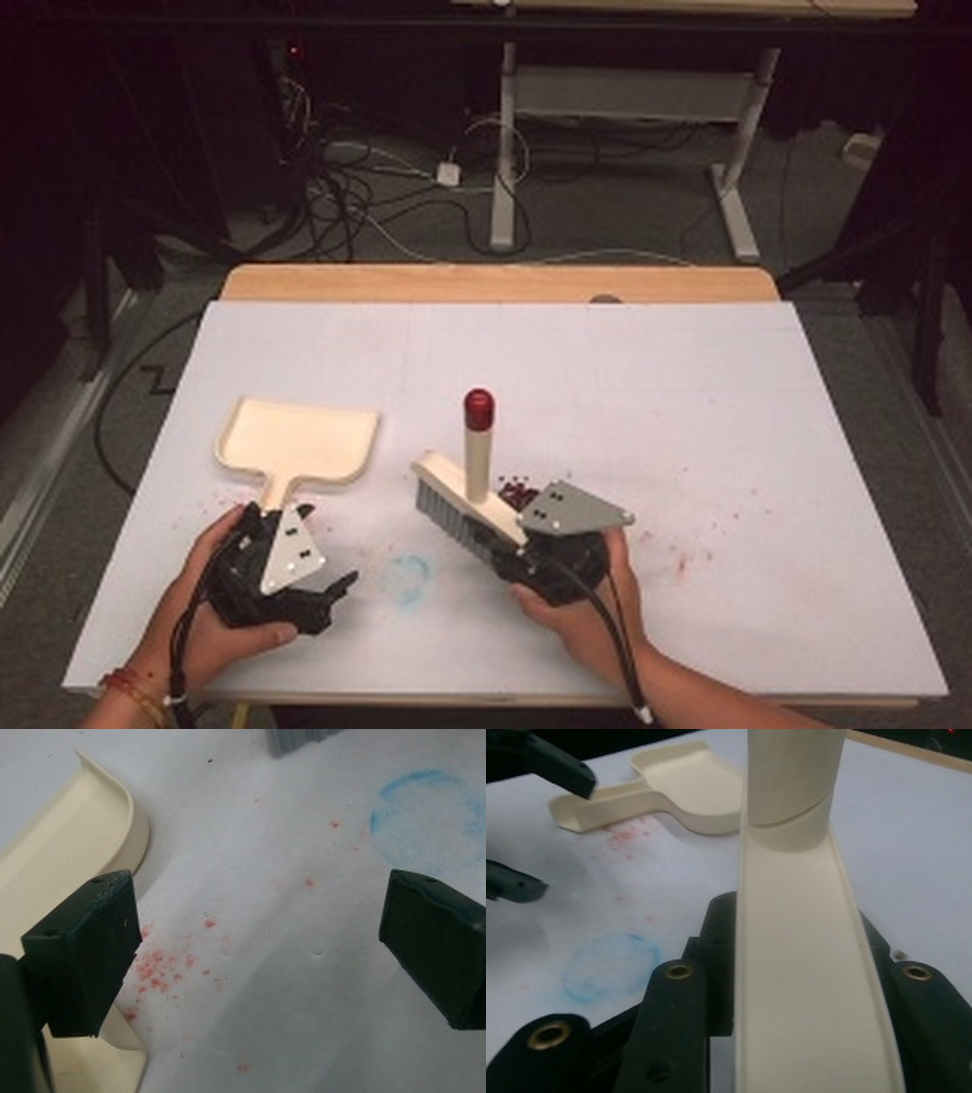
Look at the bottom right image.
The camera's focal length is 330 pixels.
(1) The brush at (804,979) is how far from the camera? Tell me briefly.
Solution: That's 7.2 cm.
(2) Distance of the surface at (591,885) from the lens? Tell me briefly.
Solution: About 22.5 cm from the camera.
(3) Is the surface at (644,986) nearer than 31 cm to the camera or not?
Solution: yes
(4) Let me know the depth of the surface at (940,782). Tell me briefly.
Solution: I'd estimate 31.6 cm.
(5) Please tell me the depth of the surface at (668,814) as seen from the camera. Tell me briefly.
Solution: The surface at (668,814) sits about 28.9 cm away.
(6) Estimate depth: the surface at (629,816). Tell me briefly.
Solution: Its depth is about 28.5 cm.
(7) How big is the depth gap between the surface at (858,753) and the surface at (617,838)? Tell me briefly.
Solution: The gap is 11.4 cm.
